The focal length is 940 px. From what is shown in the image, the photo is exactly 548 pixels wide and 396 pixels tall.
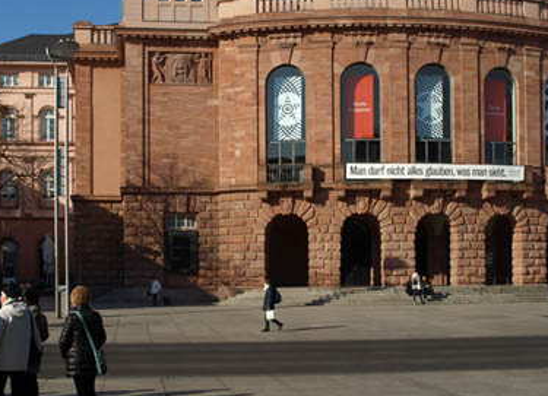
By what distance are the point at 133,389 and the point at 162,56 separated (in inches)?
1378

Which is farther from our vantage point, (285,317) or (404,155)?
(404,155)

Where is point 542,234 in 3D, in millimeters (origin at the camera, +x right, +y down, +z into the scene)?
(13666, 1847, 47809)

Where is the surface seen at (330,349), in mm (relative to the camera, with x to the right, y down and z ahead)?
(1372, 3656, 22742)

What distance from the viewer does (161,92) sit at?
159 ft

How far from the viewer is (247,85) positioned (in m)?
46.8

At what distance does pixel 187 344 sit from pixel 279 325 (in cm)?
472

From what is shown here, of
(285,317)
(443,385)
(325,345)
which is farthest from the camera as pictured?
(285,317)

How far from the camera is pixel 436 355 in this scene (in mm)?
21160

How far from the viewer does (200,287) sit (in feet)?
156

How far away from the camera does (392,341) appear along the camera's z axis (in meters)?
25.3

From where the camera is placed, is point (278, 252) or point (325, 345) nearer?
point (325, 345)

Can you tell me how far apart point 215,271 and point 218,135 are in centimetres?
701

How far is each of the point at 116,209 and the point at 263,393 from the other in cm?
3648

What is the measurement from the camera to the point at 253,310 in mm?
41501

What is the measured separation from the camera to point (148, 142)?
48148 mm

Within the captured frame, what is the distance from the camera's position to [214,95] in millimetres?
48725

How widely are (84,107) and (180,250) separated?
9.86 m

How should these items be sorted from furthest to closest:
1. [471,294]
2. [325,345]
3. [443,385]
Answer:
[471,294], [325,345], [443,385]

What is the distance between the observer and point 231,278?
46986 mm

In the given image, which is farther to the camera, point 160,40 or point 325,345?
point 160,40

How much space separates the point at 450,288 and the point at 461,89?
989cm

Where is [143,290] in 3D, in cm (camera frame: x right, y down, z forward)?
(-654, 462, 4726)
